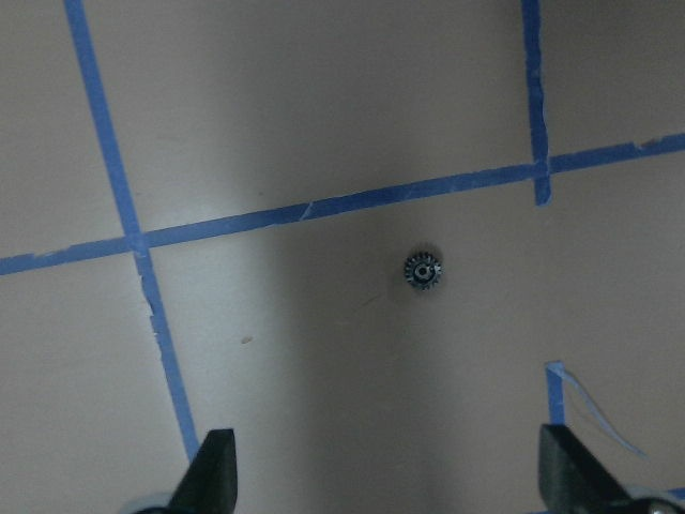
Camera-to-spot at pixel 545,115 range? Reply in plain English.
That's 270 mm.
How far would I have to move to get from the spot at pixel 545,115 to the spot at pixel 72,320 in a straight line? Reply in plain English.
About 295 mm apart.
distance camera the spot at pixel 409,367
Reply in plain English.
303 mm or so.
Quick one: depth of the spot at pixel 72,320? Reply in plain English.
About 292 mm from the camera.
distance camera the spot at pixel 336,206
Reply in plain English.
Around 279 mm.
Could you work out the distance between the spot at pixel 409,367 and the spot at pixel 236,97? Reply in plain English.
roughly 186 mm
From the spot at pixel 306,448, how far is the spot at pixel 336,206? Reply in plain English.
Roughly 155 mm.
